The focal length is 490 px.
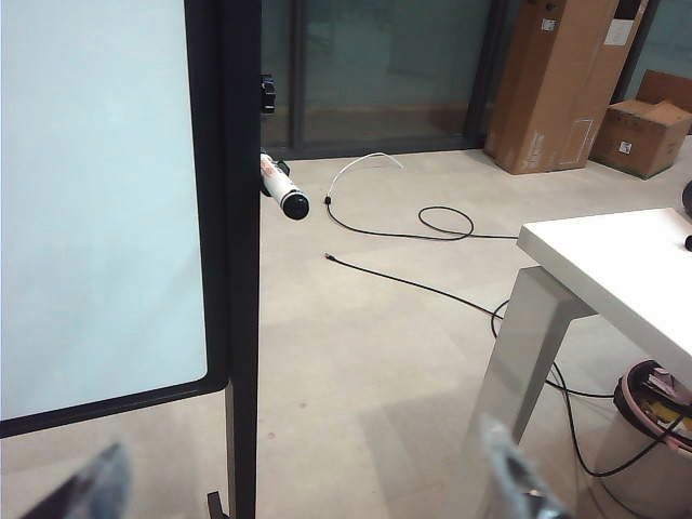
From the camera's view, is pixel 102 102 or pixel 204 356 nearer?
pixel 102 102

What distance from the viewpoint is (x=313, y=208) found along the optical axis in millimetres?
2184

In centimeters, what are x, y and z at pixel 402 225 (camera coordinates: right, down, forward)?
(22.2, -14.2, 215.0)

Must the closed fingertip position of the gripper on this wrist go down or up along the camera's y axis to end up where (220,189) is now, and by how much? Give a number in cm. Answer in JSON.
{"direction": "up", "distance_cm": 7.9}

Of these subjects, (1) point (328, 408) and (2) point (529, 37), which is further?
(2) point (529, 37)

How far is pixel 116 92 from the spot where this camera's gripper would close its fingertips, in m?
0.231

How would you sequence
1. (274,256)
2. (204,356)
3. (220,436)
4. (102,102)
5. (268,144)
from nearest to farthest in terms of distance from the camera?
(102,102)
(204,356)
(220,436)
(274,256)
(268,144)

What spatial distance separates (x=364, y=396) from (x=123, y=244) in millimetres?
1050

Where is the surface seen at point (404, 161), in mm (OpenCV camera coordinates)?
(304, -555, 2831)

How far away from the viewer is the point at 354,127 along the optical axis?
2.725 meters

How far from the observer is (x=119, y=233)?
295 mm

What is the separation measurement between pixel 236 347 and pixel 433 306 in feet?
4.383

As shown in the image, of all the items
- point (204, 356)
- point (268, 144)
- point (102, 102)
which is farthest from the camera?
point (268, 144)

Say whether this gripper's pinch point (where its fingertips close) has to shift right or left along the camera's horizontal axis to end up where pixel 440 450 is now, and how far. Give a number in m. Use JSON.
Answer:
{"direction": "right", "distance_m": 0.215}

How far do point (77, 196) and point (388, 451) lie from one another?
1.011 m

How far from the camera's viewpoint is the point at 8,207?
0.861 ft

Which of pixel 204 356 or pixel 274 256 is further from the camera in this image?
pixel 274 256

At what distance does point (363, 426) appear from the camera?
3.895ft

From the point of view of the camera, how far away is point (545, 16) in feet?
8.172

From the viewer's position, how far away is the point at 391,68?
2.633 m

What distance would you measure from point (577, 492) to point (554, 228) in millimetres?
928

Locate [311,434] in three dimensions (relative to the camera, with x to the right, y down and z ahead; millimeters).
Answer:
(-94, 413, 1155)

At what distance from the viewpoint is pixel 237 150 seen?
283 millimetres

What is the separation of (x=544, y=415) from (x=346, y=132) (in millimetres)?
1866

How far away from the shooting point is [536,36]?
256.0 centimetres

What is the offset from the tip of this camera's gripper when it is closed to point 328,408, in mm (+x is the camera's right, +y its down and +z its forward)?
(-51, 337, 1130)

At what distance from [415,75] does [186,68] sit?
2.650 metres
